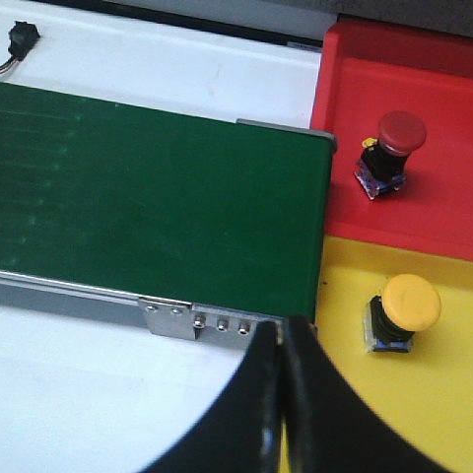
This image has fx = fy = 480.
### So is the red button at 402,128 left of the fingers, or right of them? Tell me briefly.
right

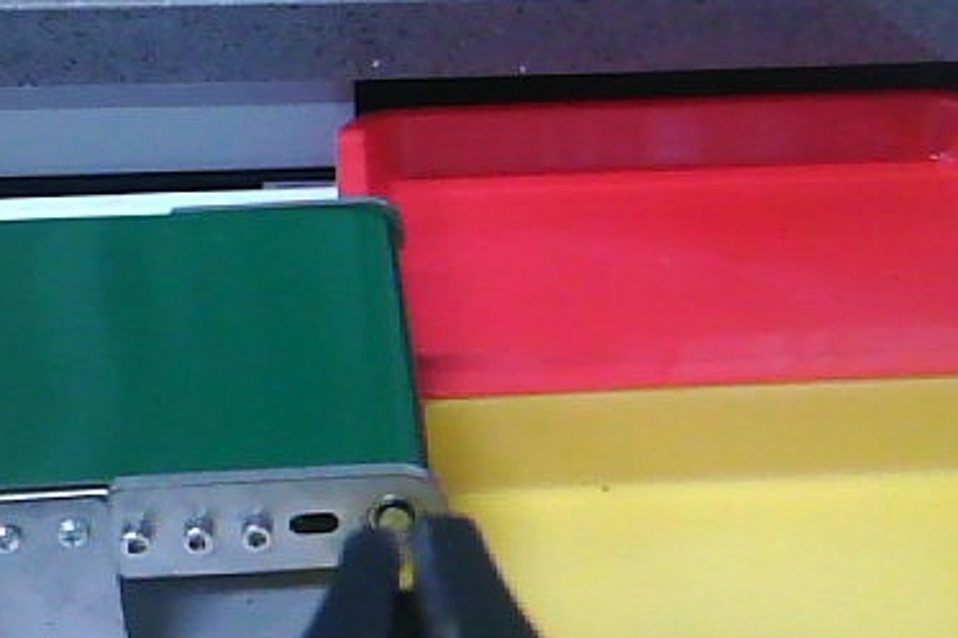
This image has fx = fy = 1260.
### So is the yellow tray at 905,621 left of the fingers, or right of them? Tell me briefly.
right

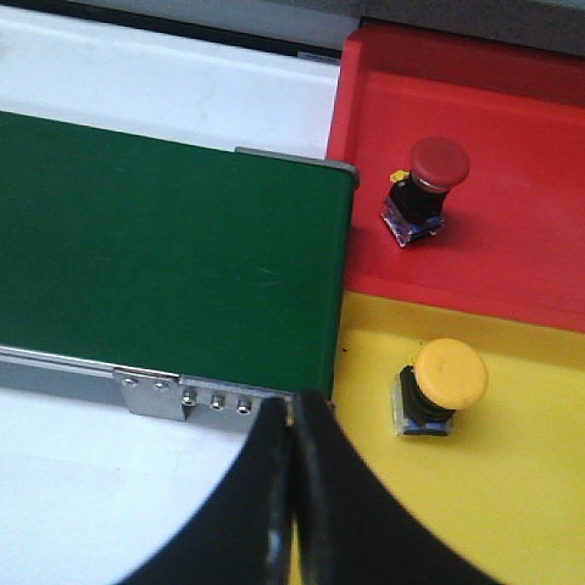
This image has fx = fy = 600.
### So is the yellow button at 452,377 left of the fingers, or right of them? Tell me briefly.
right

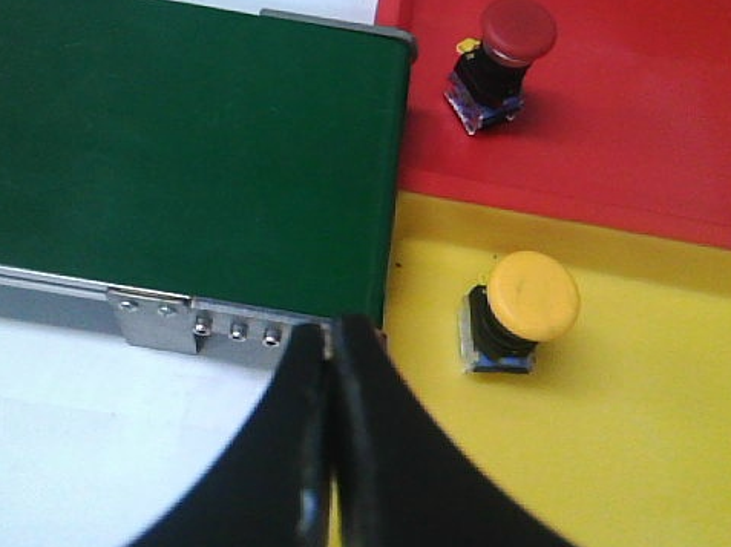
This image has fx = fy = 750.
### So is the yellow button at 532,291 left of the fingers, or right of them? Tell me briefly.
right

